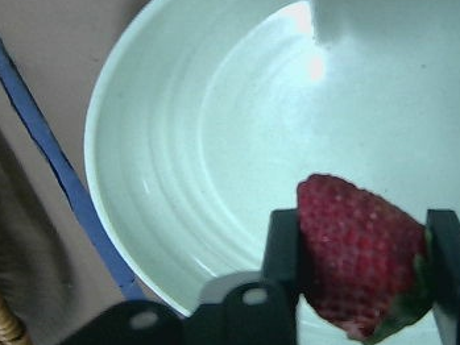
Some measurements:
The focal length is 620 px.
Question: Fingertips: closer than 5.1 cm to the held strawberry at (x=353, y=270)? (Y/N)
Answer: Y.

